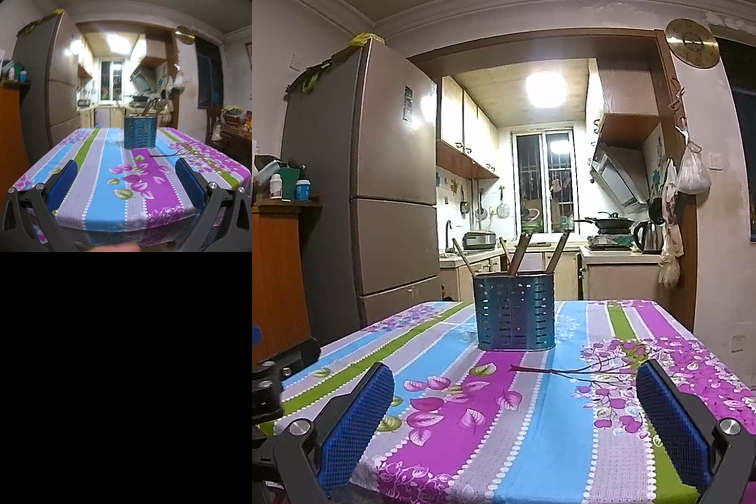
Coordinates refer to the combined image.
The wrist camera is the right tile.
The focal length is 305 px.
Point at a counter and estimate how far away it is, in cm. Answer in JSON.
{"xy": [549, 437], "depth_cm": 28.5}
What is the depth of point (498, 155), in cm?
361.0
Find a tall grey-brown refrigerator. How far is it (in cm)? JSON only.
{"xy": [386, 185], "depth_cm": 108.1}
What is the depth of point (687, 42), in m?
1.15
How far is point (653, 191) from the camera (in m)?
2.04
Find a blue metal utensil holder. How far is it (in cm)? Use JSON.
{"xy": [514, 312], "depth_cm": 54.4}
